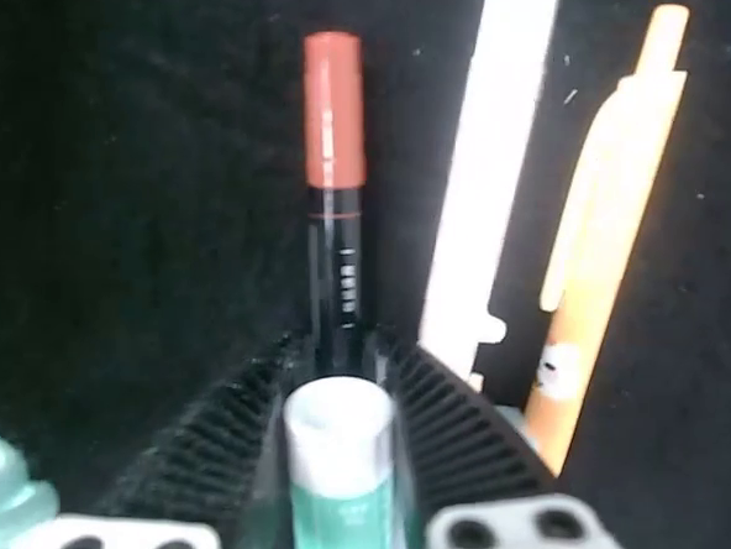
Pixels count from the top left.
the white pen near (488, 168) to the orange pen near (605, 218) dist: 2.8 centimeters
distance camera to the orange pen near (605, 218): 12.0 centimeters
estimated depth of the white pen near (488, 168): 11.6 centimeters
the brown-capped pen near (335, 168) camera distance: 10.2 centimeters
the teal glue stick near (338, 477) depth: 10.4 centimeters
depth at the point at (466, 226): 11.9 centimeters
estimated depth of the point at (221, 174): 11.5 centimeters
